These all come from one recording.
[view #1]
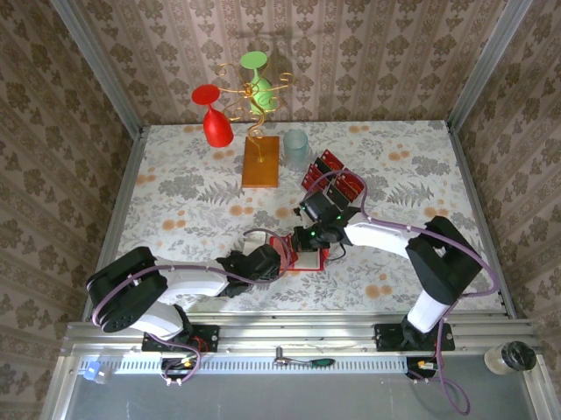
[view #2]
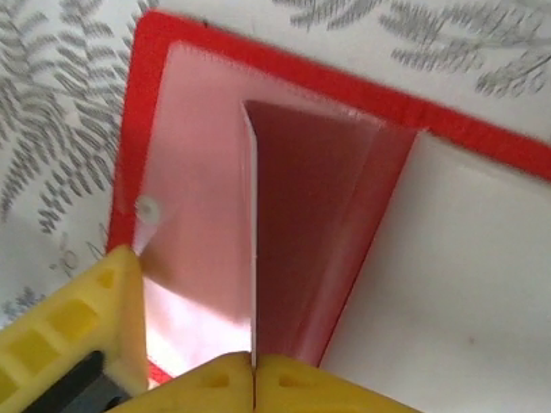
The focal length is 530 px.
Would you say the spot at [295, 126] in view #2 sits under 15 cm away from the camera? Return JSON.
{"answer": true}

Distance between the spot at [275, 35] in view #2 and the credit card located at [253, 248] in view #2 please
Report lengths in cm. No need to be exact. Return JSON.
{"answer_cm": 5}

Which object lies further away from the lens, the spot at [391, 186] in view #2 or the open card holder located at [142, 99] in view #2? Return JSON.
{"answer": "open card holder located at [142, 99] in view #2"}

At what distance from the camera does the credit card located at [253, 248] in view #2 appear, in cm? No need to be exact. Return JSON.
{"answer_cm": 13}

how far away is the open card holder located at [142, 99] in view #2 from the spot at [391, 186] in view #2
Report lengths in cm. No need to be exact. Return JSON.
{"answer_cm": 7}

